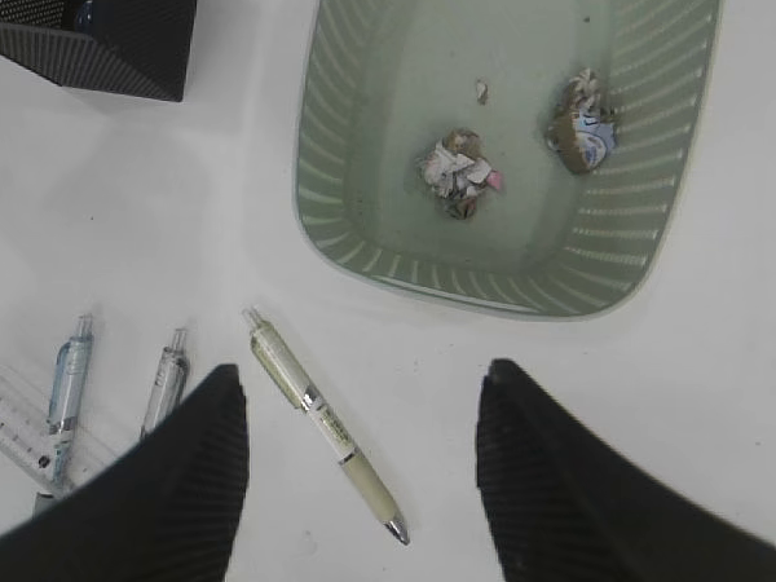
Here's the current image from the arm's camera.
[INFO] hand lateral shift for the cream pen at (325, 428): 0.015 meters left
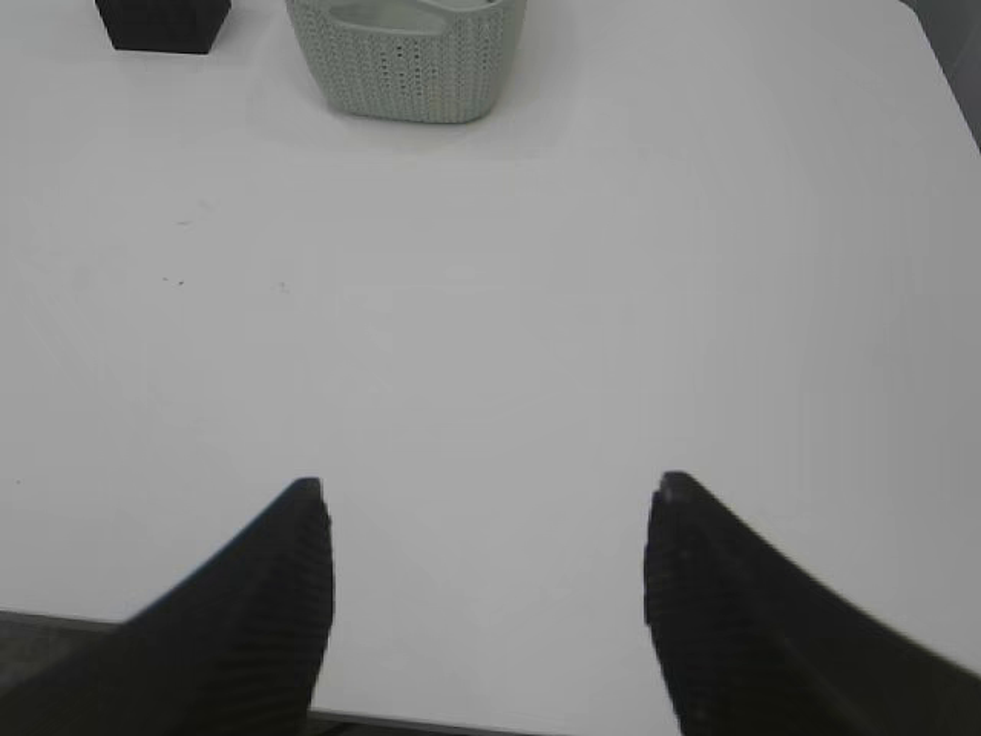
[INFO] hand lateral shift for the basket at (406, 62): 0.042 meters left
